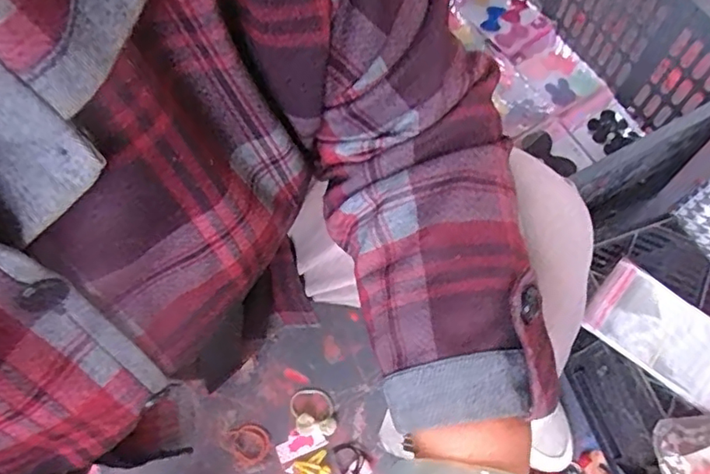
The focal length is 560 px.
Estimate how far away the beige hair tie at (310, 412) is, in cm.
76.2
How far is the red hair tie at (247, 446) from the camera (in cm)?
74.7
